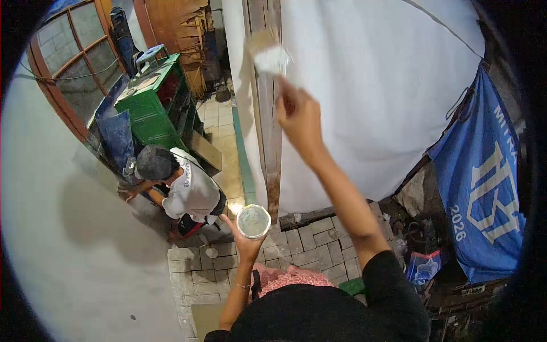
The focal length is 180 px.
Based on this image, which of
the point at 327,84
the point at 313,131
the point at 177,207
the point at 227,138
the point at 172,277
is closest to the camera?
the point at 313,131

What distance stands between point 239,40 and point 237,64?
0.055 m

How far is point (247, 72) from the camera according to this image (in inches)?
13.96

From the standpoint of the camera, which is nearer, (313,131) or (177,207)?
(313,131)

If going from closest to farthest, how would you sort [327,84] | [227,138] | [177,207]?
[327,84]
[177,207]
[227,138]

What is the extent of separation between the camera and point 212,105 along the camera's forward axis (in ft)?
7.265

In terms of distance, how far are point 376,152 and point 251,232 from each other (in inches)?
32.59

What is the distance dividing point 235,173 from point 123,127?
3.807ft

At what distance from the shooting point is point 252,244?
442 millimetres

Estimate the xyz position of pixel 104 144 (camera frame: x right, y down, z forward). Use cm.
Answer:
(-100.3, -18.1, 74.8)

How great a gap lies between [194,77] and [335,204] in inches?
92.06

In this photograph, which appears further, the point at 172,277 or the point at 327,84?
the point at 172,277

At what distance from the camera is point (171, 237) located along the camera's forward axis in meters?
1.351

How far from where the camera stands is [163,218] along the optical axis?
4.114ft

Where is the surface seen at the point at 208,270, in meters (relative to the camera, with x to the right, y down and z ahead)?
(-0.450, 0.799, 1.221)

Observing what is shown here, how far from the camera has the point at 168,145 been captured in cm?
111.8

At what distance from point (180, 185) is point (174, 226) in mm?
669

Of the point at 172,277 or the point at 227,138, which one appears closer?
the point at 172,277

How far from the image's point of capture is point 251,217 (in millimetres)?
564

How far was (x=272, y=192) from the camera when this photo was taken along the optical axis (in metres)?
0.854

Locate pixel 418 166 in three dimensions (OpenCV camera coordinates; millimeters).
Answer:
(1369, -53, 1089)

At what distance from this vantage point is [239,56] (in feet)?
0.983

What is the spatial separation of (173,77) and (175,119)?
1.170 feet
